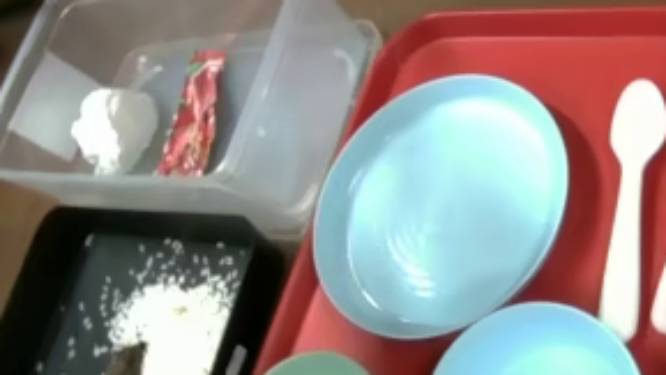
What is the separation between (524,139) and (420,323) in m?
0.135

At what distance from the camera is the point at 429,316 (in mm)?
457

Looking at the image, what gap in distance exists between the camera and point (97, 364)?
632 mm

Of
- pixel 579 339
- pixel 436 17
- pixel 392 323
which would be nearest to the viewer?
pixel 579 339

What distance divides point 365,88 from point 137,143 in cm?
23.3

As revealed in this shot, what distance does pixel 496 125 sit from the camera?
49.0cm

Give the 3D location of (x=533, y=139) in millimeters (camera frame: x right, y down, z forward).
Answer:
(128, -31, 466)

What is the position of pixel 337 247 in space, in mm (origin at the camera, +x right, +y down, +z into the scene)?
(5, 42, 518)

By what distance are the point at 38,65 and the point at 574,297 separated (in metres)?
0.527

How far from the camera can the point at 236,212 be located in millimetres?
544

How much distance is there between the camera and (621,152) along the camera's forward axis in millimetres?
421

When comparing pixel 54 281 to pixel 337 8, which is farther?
pixel 54 281

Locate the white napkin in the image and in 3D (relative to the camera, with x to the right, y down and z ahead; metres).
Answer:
(107, 125), at (-0.187, -0.050, 0.683)

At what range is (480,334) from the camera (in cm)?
38.7

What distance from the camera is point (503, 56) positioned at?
519mm

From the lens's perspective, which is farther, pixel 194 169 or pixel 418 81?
pixel 194 169

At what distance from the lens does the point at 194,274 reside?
0.610 m

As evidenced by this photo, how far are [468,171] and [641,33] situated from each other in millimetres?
140

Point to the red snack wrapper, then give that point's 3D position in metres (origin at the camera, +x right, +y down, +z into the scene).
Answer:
[197, 113], at (-0.111, -0.061, 0.674)
